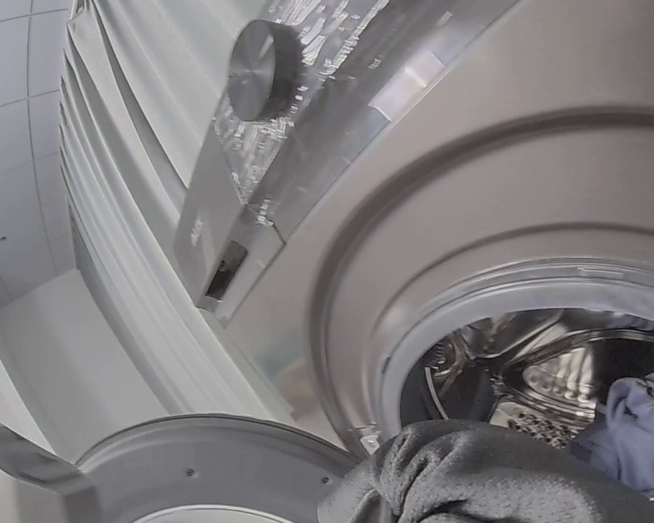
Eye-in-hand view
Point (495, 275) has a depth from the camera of 16 centimetres.
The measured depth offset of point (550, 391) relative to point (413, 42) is 34 centimetres.
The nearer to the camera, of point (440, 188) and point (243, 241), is point (440, 188).
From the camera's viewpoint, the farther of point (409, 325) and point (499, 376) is point (499, 376).
